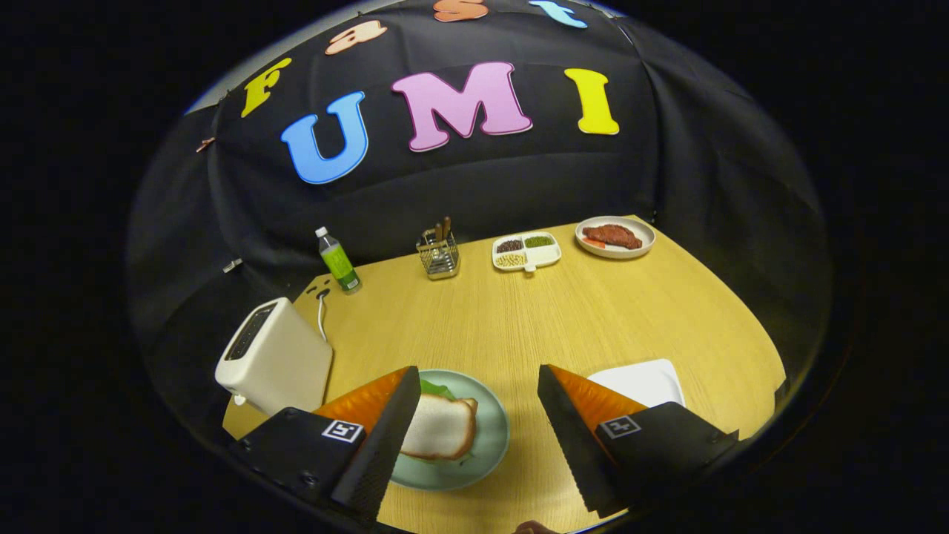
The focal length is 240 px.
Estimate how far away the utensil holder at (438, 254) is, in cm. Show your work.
Real span ≈ 9.3 cm
Opposite edges: (420, 259), (457, 247)
Span in pixels = √((457 − 420)² + (259 − 247)²) = 39 px
Distance from the camera = focal length × real span ÷ span in pixels = 240 × 9.3 ÷ 39 = 57.2 cm
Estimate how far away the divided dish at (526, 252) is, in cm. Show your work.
Real span ≈ 15.6 cm
Opposite edges: (491, 258), (560, 248)
Span in pixels = √((560 − 491)² + (258 − 248)²) = 70 px
Distance from the camera = focal length × real span ÷ span in pixels = 240 × 15.6 ÷ 70 = 53.5 cm
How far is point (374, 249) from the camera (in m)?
0.765
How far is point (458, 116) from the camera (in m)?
0.510
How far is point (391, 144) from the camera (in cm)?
55.1
